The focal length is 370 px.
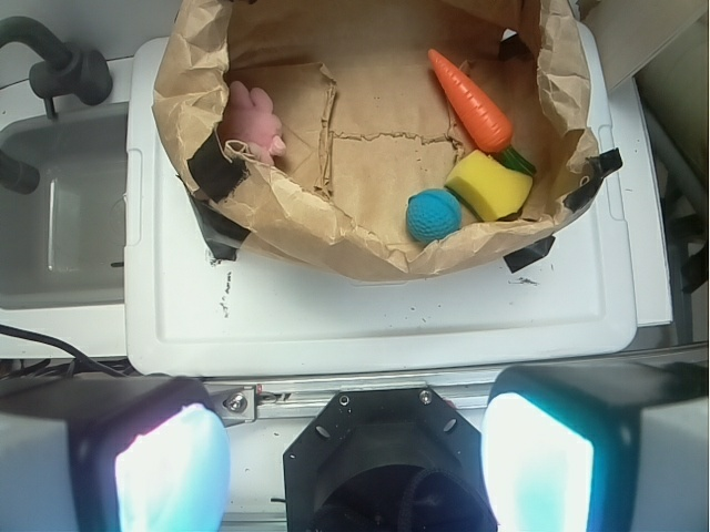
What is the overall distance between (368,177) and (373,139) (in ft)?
0.109

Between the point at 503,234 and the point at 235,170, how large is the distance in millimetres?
130

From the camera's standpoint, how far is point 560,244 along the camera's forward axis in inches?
11.19

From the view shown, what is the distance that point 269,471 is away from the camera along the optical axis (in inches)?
11.20

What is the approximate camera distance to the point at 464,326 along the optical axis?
281 mm

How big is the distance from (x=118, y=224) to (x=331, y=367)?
8.83 inches

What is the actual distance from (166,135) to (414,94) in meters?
0.202

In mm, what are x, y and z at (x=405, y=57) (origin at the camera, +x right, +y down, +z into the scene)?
(57, -180, 301)

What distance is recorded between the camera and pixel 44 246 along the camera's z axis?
0.318m

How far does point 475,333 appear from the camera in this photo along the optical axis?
0.918 feet

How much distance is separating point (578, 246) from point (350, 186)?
0.620 feet

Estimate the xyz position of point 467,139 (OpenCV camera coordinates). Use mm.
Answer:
(106, -108, 295)

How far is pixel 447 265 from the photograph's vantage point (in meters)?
0.169

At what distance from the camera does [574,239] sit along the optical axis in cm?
28.4

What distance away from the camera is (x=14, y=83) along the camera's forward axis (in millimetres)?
324

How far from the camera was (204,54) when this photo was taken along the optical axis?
199 millimetres

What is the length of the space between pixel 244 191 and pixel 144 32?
0.233 meters

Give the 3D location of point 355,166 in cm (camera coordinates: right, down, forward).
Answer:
(1.5, -8.4, 29.6)
